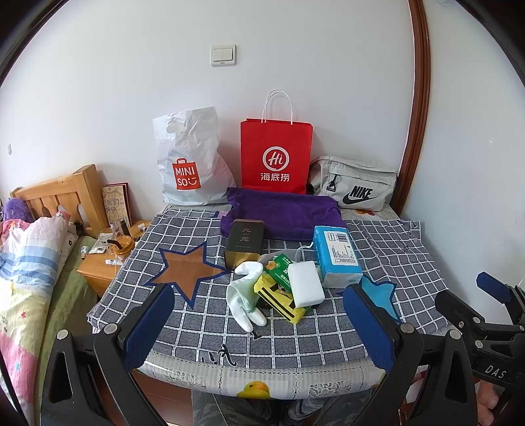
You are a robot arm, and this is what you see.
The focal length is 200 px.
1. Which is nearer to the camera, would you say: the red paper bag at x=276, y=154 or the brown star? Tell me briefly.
Going with the brown star.
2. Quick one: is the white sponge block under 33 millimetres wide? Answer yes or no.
no
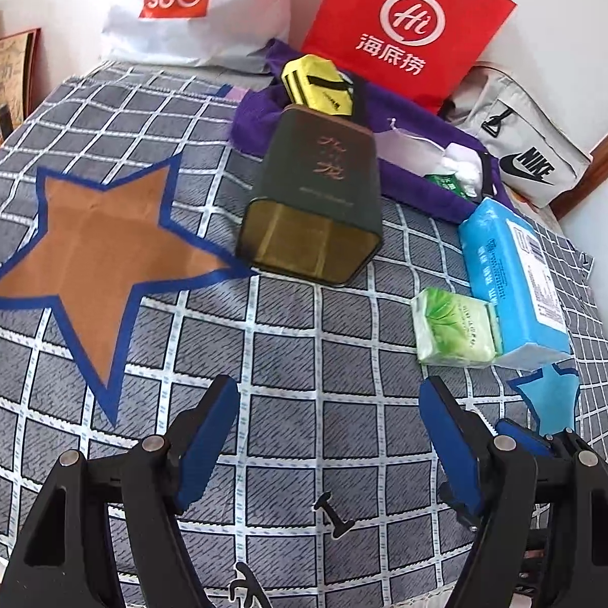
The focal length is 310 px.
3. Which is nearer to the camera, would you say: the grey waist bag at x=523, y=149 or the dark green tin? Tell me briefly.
Going with the dark green tin.
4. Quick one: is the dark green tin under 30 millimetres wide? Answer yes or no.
no
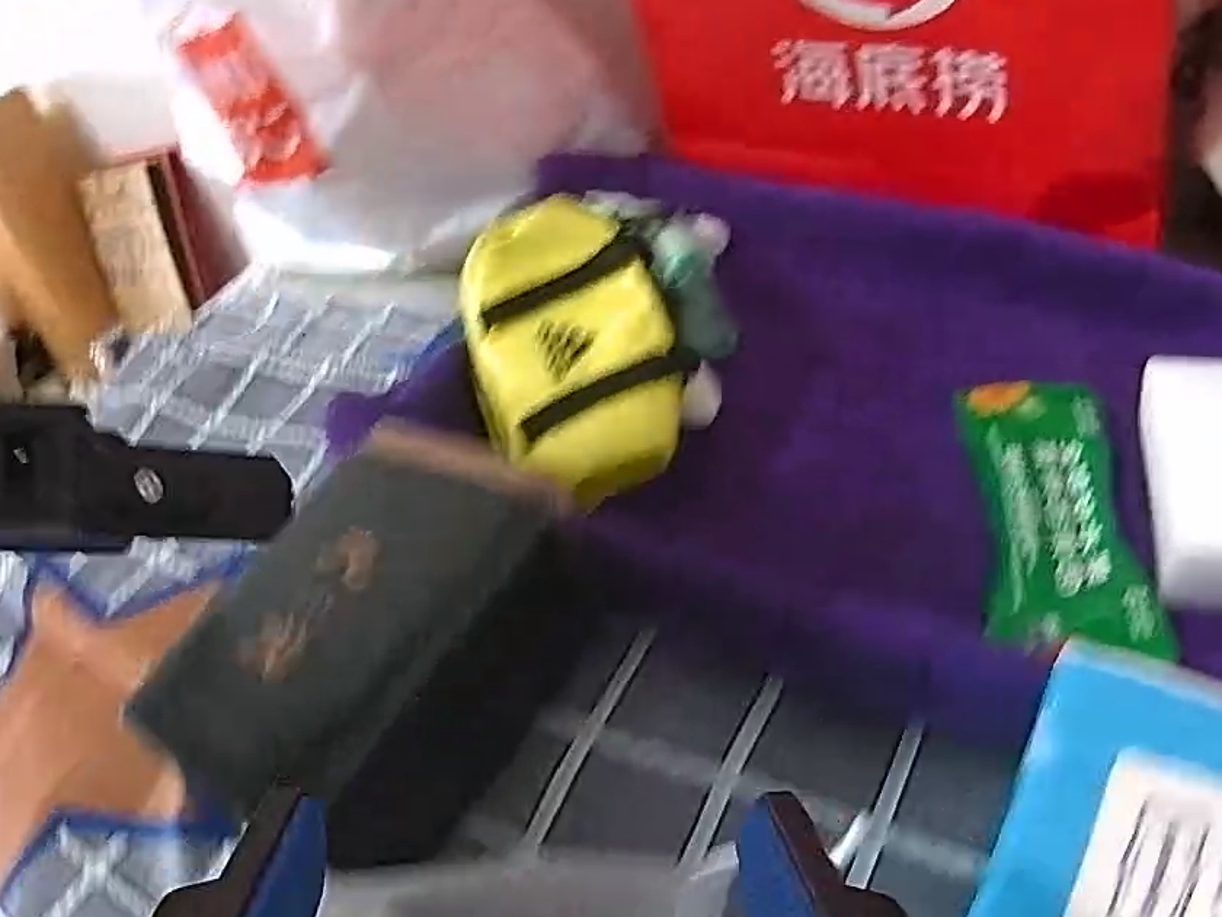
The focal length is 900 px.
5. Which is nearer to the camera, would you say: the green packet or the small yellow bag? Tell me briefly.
Going with the green packet.
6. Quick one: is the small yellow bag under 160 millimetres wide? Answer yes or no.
yes
